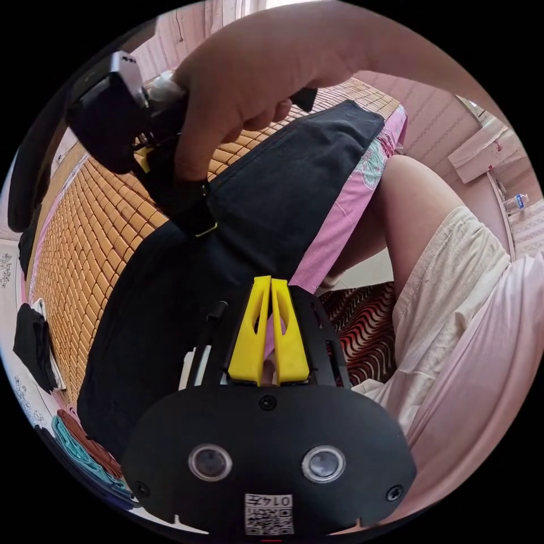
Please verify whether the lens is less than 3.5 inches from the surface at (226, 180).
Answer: no
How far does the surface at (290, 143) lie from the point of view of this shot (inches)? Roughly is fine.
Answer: Around 8 inches.
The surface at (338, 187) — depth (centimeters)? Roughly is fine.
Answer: 21 centimeters, roughly.
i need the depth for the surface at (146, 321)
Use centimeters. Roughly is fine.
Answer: That's 16 centimeters.
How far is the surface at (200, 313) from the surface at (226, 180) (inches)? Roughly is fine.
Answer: About 7 inches, straight-line.
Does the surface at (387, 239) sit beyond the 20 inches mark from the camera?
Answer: no
